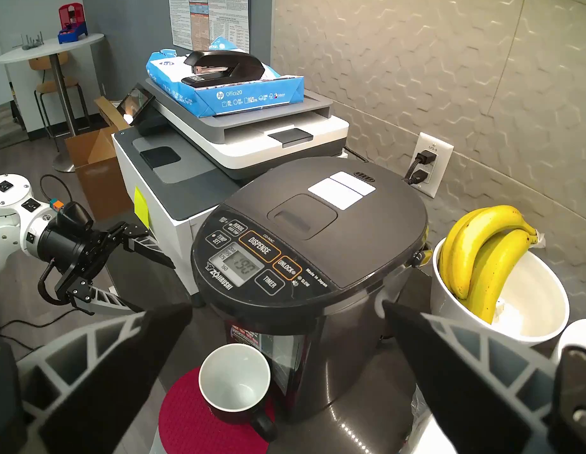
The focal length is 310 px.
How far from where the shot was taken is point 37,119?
3.024m

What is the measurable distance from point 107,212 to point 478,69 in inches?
86.63

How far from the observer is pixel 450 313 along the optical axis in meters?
0.437

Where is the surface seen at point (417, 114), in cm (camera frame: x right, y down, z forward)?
(25.3, -22.7, 60.6)

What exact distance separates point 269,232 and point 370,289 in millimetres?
110

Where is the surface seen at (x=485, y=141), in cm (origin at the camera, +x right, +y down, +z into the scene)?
(34.4, -15.3, 52.1)

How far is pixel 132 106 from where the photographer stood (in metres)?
0.645

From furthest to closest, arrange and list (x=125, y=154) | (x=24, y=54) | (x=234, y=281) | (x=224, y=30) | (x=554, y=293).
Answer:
(x=24, y=54), (x=224, y=30), (x=125, y=154), (x=554, y=293), (x=234, y=281)

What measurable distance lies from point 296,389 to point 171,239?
12.58 inches

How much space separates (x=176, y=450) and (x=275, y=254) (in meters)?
0.365

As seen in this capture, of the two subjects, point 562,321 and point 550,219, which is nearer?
point 562,321

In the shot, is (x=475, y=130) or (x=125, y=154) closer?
(x=475, y=130)

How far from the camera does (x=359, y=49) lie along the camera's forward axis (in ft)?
2.117

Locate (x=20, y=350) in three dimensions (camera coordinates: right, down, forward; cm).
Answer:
(-139.9, 63.6, 132.8)

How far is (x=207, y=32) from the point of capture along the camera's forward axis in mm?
1096

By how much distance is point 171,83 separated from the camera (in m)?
0.546

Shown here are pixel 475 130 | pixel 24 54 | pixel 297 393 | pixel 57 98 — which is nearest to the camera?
pixel 297 393

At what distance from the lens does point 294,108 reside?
1.903 ft

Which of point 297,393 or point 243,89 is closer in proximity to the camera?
point 297,393

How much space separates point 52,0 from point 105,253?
12.192 feet

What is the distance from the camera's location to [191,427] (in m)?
0.434

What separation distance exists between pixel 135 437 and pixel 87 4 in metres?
3.621

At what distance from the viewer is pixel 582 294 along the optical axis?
0.468 metres
